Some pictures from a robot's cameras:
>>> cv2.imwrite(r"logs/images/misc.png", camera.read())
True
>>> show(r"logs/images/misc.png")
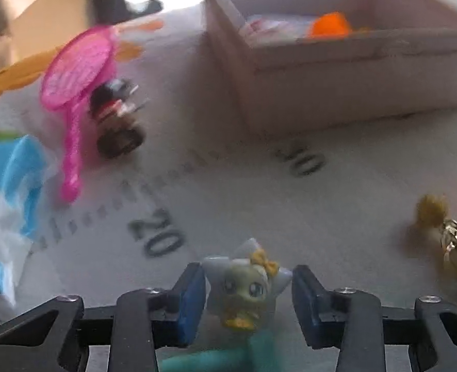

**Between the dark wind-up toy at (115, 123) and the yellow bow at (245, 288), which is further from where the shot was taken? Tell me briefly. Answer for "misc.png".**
Probably the dark wind-up toy.

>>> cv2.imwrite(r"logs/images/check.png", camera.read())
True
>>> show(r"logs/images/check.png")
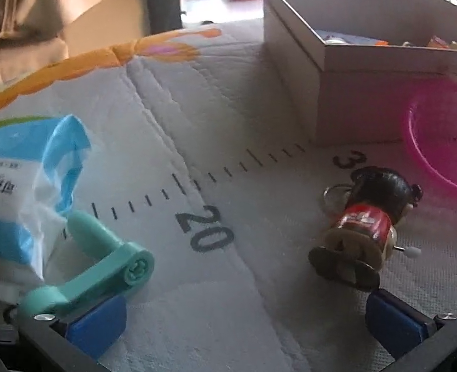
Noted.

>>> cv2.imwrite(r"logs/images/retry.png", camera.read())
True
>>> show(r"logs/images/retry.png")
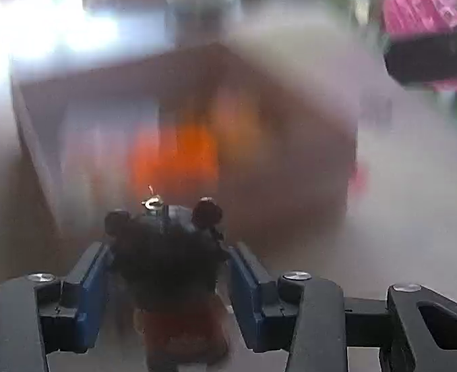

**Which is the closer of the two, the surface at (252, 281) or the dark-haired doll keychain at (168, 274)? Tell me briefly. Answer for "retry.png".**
The surface at (252, 281), it seems.

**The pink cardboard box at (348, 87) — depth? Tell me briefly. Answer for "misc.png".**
0.233 metres from the camera.

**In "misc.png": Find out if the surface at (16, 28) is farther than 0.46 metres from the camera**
yep

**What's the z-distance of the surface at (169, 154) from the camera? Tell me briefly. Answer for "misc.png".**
About 0.246 metres.

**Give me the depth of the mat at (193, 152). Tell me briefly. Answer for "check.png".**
About 0.236 metres.

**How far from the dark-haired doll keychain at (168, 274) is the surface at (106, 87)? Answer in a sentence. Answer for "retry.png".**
The distance is about 0.312 metres.

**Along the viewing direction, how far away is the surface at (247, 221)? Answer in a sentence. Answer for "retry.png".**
That's 0.310 metres.

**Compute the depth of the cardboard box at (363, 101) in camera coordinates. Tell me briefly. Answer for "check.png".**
Maybe 0.213 metres.

